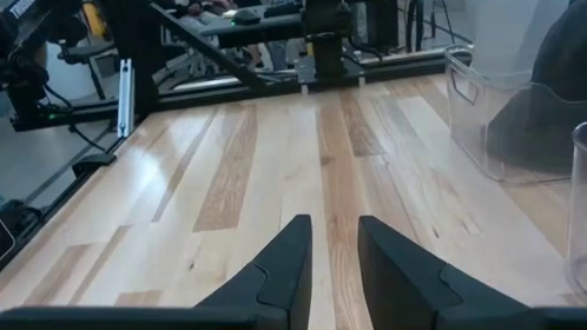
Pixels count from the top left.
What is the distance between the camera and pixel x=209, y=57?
70.8 cm
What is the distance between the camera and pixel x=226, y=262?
34.2 cm
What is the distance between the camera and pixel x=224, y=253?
35.2 cm
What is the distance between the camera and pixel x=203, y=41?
69.7 cm
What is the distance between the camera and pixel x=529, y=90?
32.5 cm
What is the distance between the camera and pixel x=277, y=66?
79.7 cm
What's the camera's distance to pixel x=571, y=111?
31.8 cm
